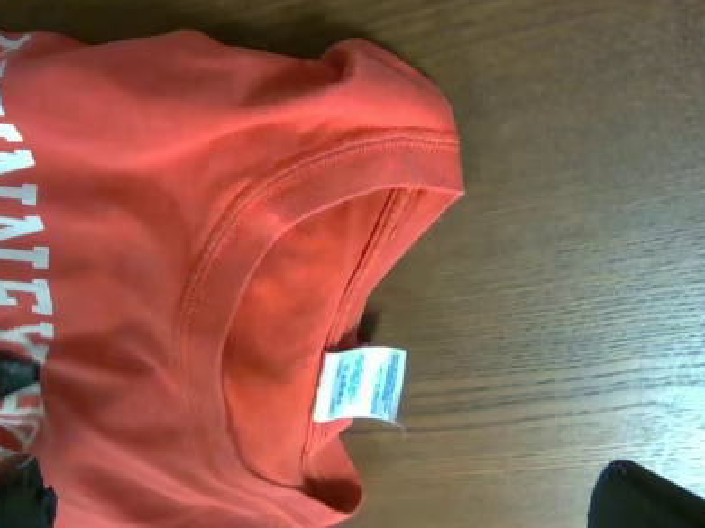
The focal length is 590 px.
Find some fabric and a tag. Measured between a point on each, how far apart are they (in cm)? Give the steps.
Fabric: at (173, 188), depth ≈ 23.7 cm
Tag: at (363, 373), depth ≈ 25.6 cm
Gap in the image plane ≈ 11.1 cm
Depth gap = 25.6 - 23.7 = 1.9 cm
Straight-line distance = sqrt(gap in the image plane^2 + depth gap^2) = sqrt(11.1^2 + 1.9^2) = 11.3 cm
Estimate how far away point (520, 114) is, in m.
0.23
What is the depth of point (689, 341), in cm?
24.8
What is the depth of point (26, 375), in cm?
26.0
